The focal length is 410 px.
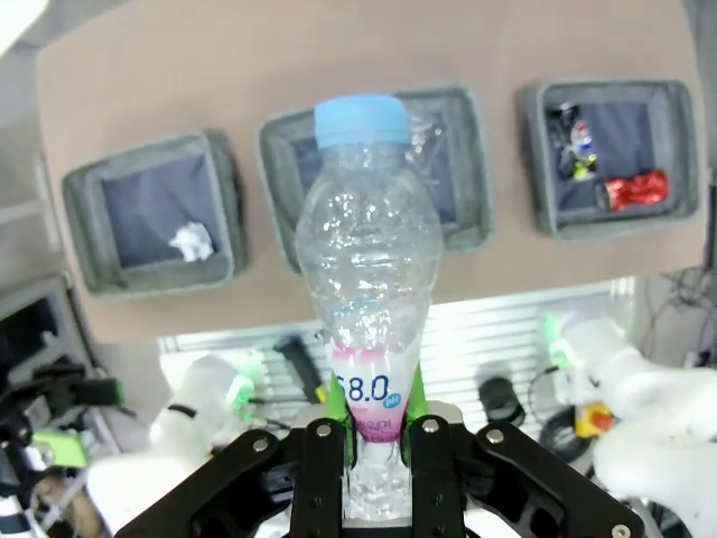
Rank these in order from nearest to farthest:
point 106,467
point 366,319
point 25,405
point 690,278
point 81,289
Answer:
1. point 366,319
2. point 25,405
3. point 106,467
4. point 81,289
5. point 690,278

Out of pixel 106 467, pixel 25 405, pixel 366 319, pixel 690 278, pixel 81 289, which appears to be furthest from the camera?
pixel 690 278

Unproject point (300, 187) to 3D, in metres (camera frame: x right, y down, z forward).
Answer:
(-0.081, -0.135, 0.578)

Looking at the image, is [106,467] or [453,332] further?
[453,332]

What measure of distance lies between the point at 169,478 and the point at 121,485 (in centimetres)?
7.9

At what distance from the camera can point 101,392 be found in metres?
0.280

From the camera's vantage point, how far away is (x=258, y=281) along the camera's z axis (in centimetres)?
64.0

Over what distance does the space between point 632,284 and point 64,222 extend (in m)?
1.137

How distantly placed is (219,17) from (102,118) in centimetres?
26.1

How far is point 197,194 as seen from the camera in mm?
594

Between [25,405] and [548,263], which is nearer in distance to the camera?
[25,405]

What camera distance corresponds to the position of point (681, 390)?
459 mm

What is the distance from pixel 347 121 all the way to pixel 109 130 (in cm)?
65.4

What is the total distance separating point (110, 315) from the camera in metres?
0.680

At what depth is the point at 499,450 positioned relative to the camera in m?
0.094

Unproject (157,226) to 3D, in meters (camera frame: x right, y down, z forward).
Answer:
(-0.326, -0.089, 0.614)

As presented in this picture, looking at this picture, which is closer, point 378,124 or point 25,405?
point 378,124

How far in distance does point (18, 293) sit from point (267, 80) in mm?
1464

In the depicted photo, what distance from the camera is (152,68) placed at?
0.538 m

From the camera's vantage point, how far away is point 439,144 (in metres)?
0.552

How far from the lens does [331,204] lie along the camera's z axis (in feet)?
0.366

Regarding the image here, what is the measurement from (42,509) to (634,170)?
2.780 meters

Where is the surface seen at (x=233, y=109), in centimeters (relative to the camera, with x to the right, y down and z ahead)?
(-18.4, -25.7, 55.6)
